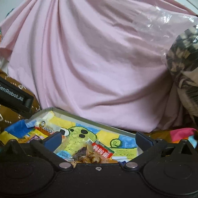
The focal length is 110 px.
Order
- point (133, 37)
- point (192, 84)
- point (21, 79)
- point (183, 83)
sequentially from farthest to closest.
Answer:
1. point (133, 37)
2. point (21, 79)
3. point (183, 83)
4. point (192, 84)

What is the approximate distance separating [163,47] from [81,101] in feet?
1.414

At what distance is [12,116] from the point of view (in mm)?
252

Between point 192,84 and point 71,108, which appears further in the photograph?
point 71,108

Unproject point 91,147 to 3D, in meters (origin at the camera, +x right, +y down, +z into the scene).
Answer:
(-0.018, 0.121, 0.268)

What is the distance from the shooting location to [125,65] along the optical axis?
1.461 ft

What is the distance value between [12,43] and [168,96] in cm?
82.4

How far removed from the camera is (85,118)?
38.3 cm

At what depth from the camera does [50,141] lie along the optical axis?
0.099m

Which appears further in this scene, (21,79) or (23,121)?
(21,79)

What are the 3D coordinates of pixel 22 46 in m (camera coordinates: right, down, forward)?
(-0.340, -0.244, 0.388)

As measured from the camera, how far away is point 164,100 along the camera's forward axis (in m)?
0.452

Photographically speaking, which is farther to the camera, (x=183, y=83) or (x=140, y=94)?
(x=140, y=94)

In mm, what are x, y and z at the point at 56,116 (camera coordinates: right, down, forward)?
(-156, 65, 399)

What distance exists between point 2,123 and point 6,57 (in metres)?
0.461

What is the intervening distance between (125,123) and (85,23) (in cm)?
43.9

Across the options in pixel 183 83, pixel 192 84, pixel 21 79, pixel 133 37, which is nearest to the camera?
pixel 192 84

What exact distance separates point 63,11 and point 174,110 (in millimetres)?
677

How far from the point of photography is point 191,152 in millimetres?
56

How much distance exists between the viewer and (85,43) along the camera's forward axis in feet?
1.403

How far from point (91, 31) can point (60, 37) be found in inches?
5.32

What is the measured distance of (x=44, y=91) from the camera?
1.299 ft

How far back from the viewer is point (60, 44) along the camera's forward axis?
433 millimetres
